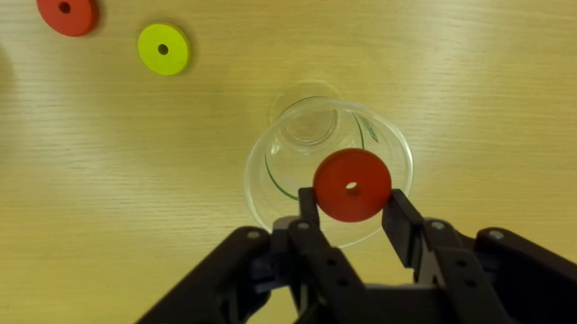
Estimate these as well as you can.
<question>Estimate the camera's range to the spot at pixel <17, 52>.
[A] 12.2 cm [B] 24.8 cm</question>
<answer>[B]</answer>
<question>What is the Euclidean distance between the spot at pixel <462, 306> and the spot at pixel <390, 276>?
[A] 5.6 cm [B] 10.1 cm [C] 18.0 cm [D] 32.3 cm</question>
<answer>[D]</answer>
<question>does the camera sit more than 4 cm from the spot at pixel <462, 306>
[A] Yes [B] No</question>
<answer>[A]</answer>
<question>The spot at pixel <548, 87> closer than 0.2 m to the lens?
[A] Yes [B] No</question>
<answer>[B]</answer>
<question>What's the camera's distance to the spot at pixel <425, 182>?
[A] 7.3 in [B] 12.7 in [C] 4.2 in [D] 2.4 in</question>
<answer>[B]</answer>
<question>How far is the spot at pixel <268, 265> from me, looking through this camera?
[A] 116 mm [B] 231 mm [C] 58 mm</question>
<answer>[A]</answer>
